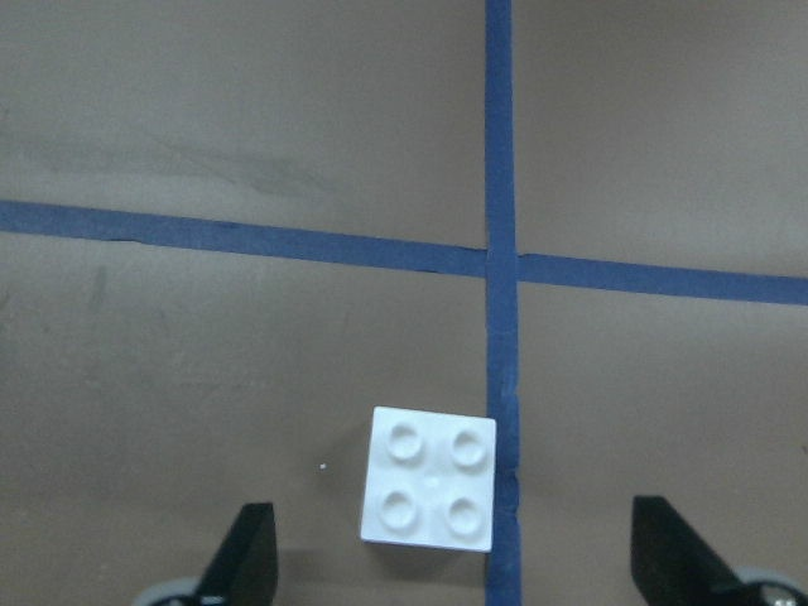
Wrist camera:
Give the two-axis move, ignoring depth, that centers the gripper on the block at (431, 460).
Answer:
0.6 centimetres left / 2.0 centimetres up
